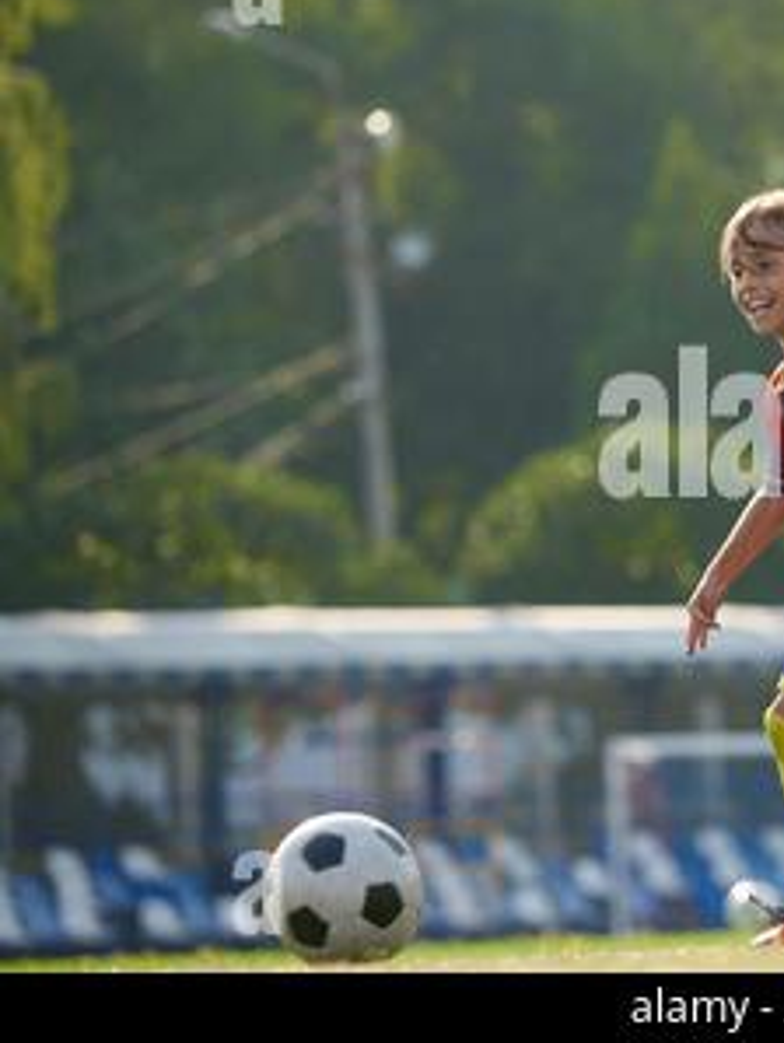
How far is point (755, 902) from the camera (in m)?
19.191
